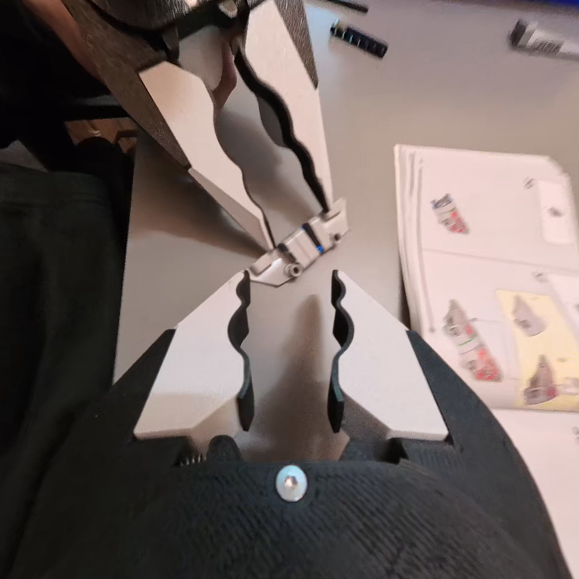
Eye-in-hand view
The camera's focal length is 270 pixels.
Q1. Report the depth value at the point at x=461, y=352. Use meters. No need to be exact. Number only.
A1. 0.15

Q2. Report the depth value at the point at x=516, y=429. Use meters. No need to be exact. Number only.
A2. 0.15

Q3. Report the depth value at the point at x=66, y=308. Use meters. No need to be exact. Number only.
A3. 0.18

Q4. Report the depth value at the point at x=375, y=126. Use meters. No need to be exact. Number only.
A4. 0.22

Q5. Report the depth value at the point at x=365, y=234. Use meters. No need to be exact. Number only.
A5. 0.19

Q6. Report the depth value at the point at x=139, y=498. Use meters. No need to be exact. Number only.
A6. 0.05

